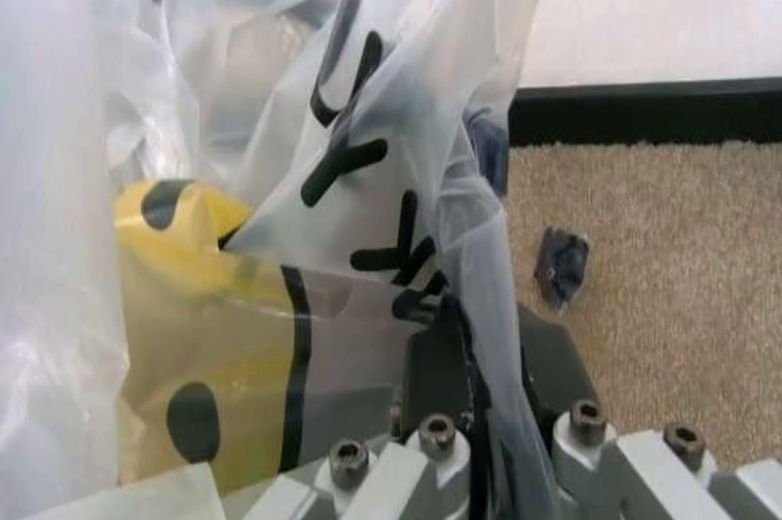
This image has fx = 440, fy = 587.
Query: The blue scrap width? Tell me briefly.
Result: About 43 millimetres, judging by the image.
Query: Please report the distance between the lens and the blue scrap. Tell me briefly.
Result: Looks like 388 millimetres.
